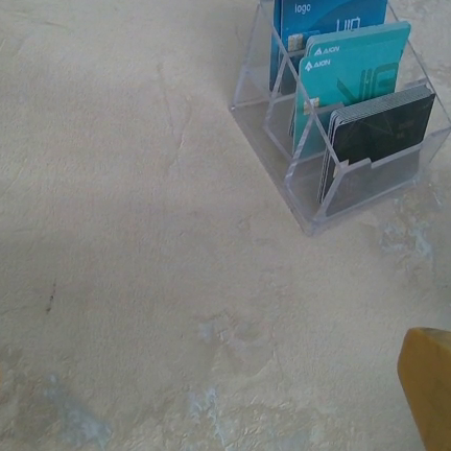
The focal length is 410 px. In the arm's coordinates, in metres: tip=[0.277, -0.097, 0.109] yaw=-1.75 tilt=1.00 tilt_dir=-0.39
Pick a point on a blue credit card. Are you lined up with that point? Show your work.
Blue credit card: pixel (332, 1)
Spot straight below the gripper: (123, 385)
Offset right in the image ≈ 0.087 m
Offset up in the image ≈ 0.194 m
Image right, in the arm's axes = (cos(yaw), sin(yaw)) = (cos(-1.75), sin(-1.75)) = (-0.178, -0.984)
Image up, in the arm's axes = (-sin(yaw), cos(yaw)) = (0.984, -0.178)
Move = offset right × image right + offset up × image up = 0.087 × (-0.178, -0.984) + 0.194 × (0.984, -0.178) = (0.175, -0.120) m
Goal = tip + move = (0.277, -0.097) + (0.175, -0.120) = (0.452, -0.217) m
Length of the move = √(0.175² + (-0.120)²) = 0.212 m
Lined up (within 0.02 m)? 0.212 ≥ 0.02, so no
